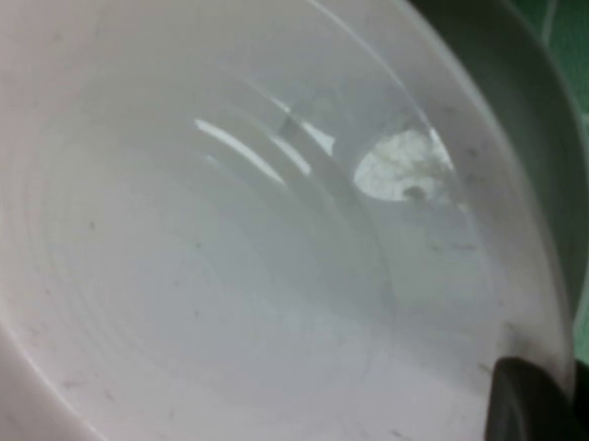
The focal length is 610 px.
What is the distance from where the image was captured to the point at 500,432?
106mm

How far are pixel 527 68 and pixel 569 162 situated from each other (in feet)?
0.114

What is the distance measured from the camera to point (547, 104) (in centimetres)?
20.6

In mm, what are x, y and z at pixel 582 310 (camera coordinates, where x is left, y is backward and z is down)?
(-100, -215, 31)

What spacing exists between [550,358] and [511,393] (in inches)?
0.65

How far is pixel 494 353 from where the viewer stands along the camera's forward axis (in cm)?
12.6

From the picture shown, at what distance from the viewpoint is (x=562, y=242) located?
0.689ft

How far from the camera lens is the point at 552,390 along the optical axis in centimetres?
9.8

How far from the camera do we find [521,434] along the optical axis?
0.291 ft

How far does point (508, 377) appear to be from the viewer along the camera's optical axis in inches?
4.11

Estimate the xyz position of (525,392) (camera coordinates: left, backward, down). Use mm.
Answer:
(-37, -97, 27)

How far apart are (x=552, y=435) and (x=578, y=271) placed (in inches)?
5.61

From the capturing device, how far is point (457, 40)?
209 millimetres

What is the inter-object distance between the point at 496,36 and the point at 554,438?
15.5 centimetres

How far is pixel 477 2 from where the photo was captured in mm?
206

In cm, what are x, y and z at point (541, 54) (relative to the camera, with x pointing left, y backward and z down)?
(-8.1, -20.4, -5.5)

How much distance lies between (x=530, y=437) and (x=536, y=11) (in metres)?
0.169
